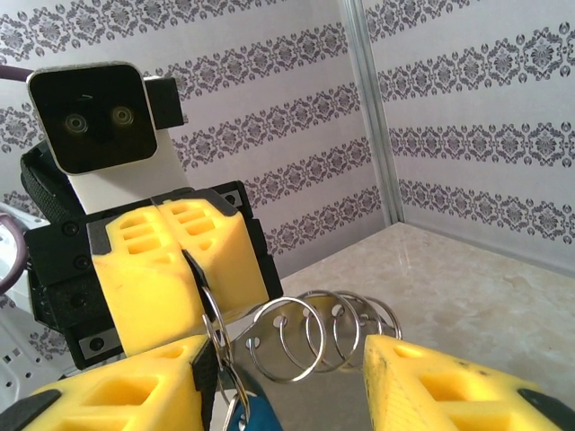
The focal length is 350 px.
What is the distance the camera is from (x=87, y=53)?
0.634m

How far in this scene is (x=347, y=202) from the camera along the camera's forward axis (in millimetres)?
918

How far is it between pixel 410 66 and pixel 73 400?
0.818m

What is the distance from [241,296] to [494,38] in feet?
2.128

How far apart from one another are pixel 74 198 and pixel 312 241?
2.351 feet

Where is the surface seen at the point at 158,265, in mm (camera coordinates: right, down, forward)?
(-37, 13, 102)

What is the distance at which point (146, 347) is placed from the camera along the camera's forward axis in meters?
0.105

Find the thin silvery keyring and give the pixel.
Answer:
[208, 316]

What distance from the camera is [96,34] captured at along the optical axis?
0.633 m

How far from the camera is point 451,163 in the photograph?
29.13 inches

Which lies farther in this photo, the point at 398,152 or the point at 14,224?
the point at 398,152

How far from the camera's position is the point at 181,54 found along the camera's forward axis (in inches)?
27.33

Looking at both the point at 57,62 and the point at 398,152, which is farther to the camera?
the point at 398,152

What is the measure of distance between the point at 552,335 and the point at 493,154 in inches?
12.79

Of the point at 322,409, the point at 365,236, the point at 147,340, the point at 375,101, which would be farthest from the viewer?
the point at 365,236

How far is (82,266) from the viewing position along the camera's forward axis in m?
0.153

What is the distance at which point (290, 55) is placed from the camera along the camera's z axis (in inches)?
30.68

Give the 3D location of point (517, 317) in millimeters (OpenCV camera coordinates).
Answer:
(336, 144, 513)
